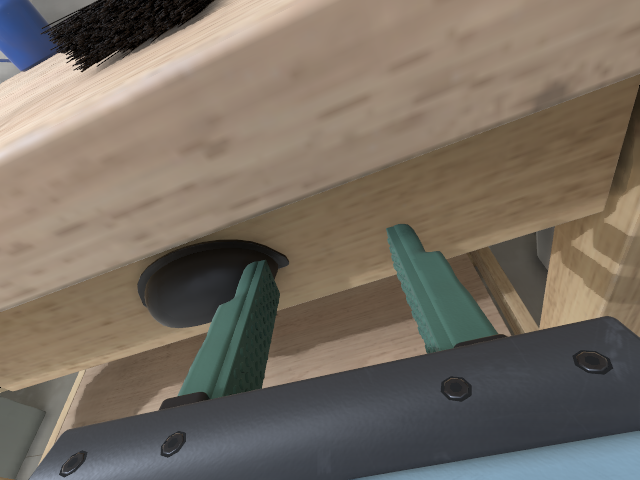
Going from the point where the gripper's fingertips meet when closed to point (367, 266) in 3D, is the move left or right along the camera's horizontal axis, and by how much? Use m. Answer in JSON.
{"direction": "right", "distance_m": 0.026}

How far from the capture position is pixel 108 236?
0.359 ft

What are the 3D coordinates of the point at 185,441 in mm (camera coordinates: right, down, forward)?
(-24, 36, 60)

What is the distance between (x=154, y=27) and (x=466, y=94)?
10.0cm

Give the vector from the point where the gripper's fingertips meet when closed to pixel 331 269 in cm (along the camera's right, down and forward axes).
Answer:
(0.3, 0.9, 6.4)

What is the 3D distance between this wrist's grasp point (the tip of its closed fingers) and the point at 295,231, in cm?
4.5

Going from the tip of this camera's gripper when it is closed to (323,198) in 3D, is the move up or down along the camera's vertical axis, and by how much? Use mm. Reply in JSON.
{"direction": "up", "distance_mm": 32}

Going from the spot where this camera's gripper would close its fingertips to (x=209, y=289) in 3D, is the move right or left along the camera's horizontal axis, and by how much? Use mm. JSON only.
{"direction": "left", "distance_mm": 66}

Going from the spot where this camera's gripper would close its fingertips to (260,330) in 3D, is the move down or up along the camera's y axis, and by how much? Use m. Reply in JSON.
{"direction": "down", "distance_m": 0.023}

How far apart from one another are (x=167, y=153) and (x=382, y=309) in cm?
62.7

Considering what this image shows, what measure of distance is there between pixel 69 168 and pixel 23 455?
1.508m

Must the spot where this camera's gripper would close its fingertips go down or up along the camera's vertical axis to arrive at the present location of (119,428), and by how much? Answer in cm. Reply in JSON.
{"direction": "down", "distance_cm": 2.8}

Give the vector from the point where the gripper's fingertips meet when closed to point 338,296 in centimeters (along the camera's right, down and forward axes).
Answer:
(3.6, 11.3, 58.2)

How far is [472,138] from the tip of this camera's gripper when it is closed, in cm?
8.9

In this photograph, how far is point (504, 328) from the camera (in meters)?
0.563

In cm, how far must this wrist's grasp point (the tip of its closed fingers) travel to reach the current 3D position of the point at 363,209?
4.5

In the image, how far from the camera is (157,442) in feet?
0.203

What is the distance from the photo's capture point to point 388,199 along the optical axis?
18.0cm

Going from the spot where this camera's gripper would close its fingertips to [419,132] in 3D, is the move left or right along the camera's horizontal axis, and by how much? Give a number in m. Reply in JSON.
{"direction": "right", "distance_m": 0.023}

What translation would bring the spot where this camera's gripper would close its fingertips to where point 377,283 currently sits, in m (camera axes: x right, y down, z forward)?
(0.118, 0.083, 0.566)
